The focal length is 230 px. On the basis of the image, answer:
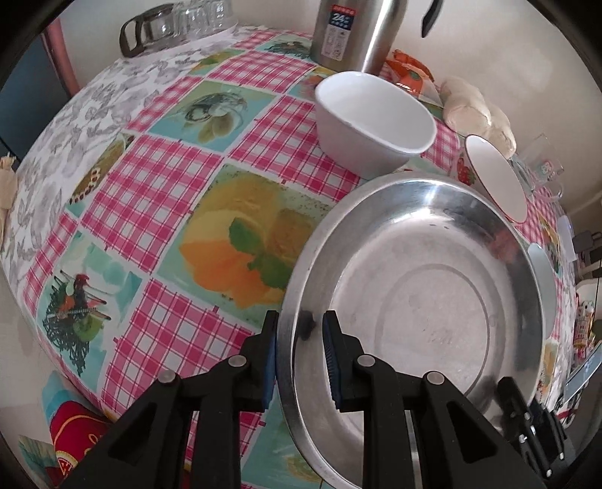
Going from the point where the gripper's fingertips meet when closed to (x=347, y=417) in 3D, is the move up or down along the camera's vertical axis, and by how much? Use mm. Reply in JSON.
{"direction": "down", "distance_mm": 56}

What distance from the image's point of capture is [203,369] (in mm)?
139

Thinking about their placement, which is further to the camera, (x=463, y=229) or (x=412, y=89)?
(x=412, y=89)

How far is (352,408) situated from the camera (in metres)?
0.06

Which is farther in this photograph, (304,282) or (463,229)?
(463,229)

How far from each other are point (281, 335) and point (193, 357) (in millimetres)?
87

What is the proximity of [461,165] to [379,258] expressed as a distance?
0.14 metres

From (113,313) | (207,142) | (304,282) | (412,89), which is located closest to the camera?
(304,282)

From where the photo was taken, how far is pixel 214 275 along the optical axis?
0.16m

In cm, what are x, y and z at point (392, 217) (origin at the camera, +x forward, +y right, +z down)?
(15.1, 6.5, -2.9)

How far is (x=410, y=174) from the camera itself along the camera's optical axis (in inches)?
5.38

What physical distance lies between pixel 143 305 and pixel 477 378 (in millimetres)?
270

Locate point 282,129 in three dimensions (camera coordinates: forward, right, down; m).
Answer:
(0.210, -0.018, -0.132)

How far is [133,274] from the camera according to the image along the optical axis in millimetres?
150

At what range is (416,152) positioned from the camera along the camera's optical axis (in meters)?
0.14

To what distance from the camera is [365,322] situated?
132 millimetres

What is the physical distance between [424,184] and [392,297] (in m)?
0.08

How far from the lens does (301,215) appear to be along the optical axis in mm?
184

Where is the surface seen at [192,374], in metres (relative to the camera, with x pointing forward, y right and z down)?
(0.136, -0.076, 0.082)

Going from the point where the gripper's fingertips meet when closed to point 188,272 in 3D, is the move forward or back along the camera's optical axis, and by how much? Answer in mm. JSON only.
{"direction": "forward", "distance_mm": 28}

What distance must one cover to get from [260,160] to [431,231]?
158 millimetres

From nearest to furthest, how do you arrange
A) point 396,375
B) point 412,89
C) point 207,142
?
point 396,375, point 207,142, point 412,89

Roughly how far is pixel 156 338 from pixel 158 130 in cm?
21.6

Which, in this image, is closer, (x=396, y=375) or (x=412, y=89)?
(x=396, y=375)

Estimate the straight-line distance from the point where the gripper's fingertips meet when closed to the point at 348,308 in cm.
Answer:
3.0

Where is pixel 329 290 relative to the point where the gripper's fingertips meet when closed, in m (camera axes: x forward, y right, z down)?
(0.003, 0.017, -0.016)

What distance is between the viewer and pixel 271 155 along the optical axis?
19.8 centimetres
